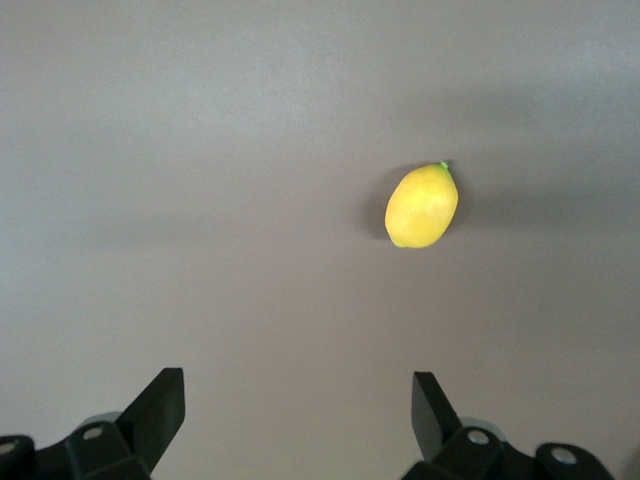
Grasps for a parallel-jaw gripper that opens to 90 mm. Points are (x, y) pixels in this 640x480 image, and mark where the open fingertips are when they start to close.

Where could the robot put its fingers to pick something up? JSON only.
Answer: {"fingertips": [[377, 221], [462, 186]]}

